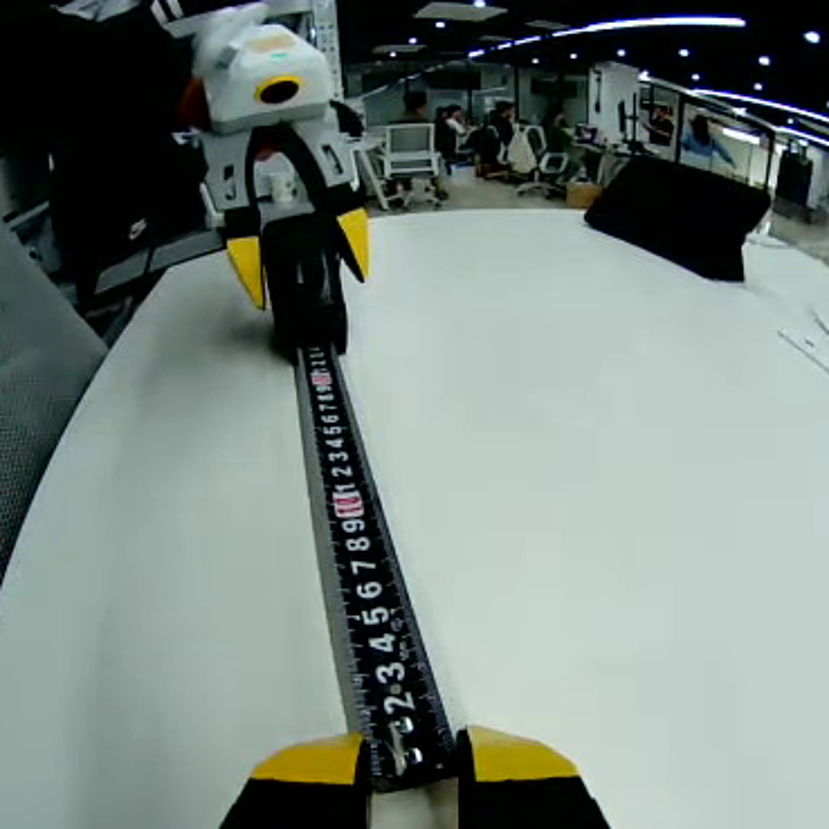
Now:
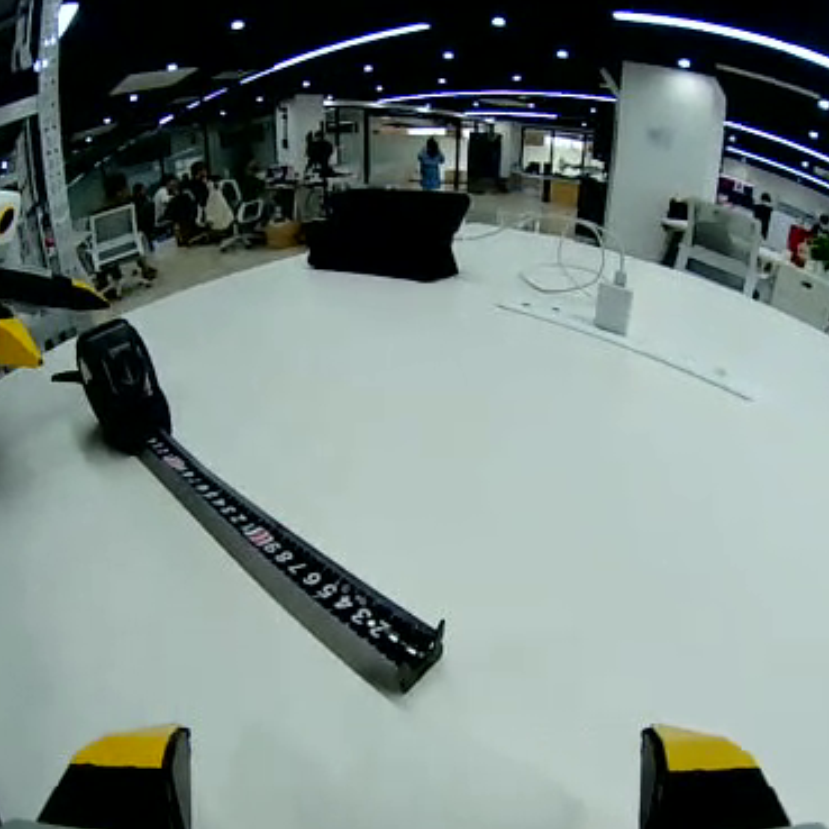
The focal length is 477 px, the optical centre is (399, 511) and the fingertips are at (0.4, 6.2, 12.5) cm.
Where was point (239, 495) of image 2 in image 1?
[360, 442]
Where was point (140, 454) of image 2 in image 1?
[293, 361]
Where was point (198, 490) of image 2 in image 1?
[321, 421]
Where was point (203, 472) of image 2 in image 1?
[344, 401]
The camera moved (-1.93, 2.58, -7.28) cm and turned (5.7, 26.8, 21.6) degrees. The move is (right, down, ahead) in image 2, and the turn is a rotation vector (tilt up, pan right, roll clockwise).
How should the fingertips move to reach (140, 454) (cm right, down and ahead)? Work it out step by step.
Match in image 1: (293, 361)
Lens distortion: too large to triangulate
Estimated depth ≈ 29.1 cm
Right of the camera ≈ -17.8 cm
Down from the camera ≈ -3.9 cm
Offset = (right, down, depth) - fingertips = (-17.8, -3.9, 29.1) - (0.4, 6.2, 12.5) = (-18.2, -10.1, 16.6) cm
Would closing now pinch that exact spot? no
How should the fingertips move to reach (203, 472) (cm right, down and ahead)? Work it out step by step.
Match in image 1: (344, 401)
Lens distortion: too large to triangulate
Estimated depth ≈ 26.3 cm
Right of the camera ≈ -11.5 cm
Down from the camera ≈ -2.3 cm
Offset = (right, down, depth) - fingertips = (-11.5, -2.3, 26.3) - (0.4, 6.2, 12.5) = (-11.9, -8.5, 13.8) cm
Would closing now pinch that exact spot? no
